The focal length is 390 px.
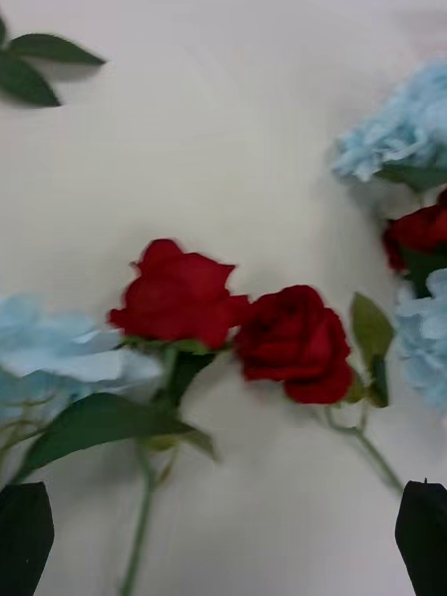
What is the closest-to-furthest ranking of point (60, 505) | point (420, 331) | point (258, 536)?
point (60, 505), point (258, 536), point (420, 331)

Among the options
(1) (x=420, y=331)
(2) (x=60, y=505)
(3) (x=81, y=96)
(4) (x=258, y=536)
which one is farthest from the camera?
(1) (x=420, y=331)

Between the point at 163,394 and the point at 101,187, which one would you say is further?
the point at 101,187

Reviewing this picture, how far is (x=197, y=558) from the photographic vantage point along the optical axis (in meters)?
0.249

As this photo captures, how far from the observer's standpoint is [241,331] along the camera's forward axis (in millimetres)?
283

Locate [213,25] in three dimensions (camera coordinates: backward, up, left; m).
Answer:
(-0.417, 0.292, 0.011)

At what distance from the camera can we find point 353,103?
49.9cm

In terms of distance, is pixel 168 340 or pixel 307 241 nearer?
pixel 168 340

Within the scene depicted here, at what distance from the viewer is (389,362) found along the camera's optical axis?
385 millimetres

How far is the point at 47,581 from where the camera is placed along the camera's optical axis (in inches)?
8.34

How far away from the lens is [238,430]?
11.41 inches

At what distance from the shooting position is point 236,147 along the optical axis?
378 millimetres

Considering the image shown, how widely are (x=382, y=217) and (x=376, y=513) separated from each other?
0.309 metres

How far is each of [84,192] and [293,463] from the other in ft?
0.858

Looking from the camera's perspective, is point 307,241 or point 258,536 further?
point 307,241

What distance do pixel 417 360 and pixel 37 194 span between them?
35.9 cm

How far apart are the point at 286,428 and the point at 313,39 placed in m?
0.482

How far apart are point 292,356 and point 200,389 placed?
0.243 ft

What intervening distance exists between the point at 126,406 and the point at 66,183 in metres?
0.175

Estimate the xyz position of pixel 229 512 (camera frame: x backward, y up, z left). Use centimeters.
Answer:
(-26.8, -14.9, -0.4)

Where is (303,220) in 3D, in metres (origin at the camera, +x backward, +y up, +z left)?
(-0.389, 0.077, -0.080)

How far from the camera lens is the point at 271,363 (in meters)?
0.267

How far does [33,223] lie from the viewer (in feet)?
0.877
